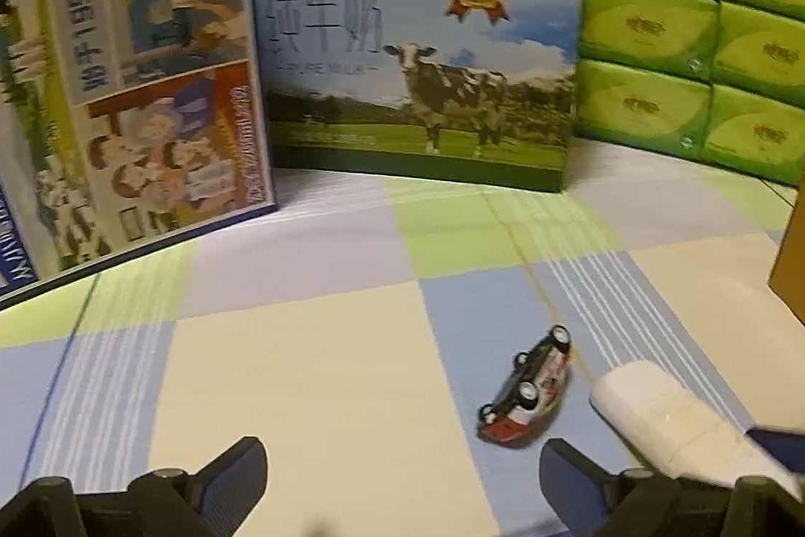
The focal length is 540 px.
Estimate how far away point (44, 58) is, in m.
0.24
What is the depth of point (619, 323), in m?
0.29
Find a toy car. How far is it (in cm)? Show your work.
Pixel: (537, 380)
Edge pixels: (511, 374), (555, 404)
Size in pixels = √((555 − 511)² + (404 − 374)²) = 53 px
True size ≈ 2.3 cm
Depth = focal length × true size / size in pixels = 540 × 2.3 / 53 = 23.4 cm
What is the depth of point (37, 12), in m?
0.22
